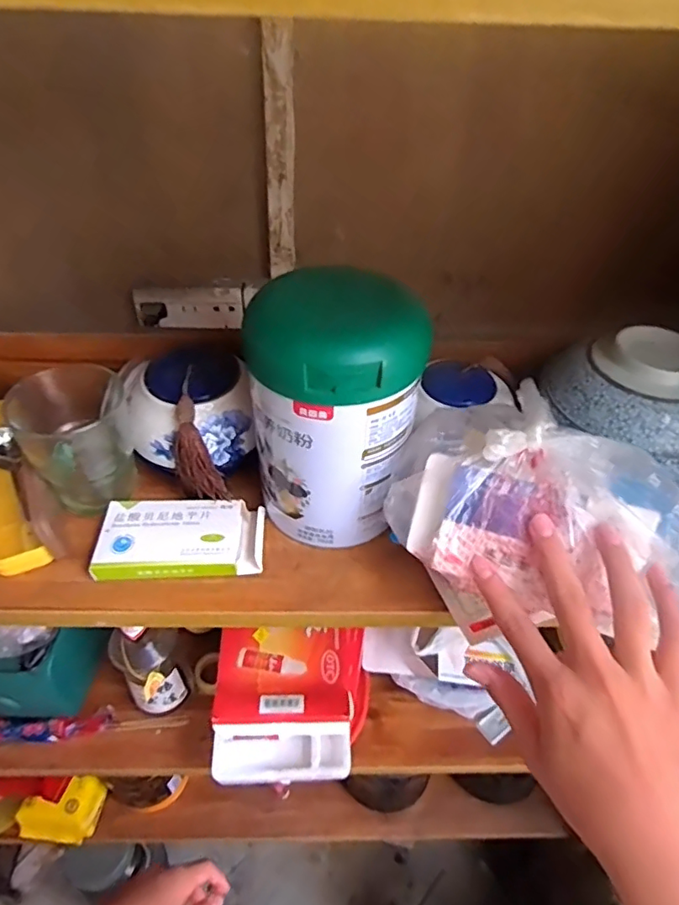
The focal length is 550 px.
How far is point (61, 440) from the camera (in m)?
0.423
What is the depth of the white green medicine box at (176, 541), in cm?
45.7
